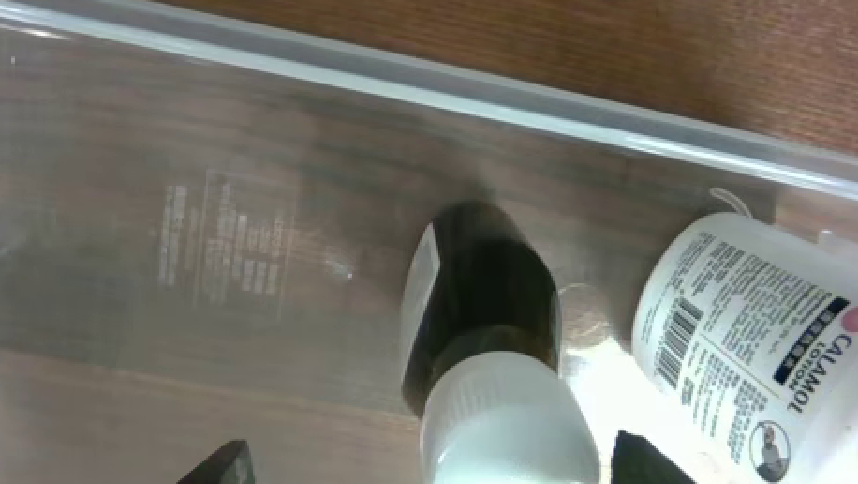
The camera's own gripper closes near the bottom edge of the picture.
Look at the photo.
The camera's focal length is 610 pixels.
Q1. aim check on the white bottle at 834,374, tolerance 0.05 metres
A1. no

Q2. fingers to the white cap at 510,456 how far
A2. 0.02 metres

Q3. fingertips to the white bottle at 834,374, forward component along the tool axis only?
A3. 0.03 metres

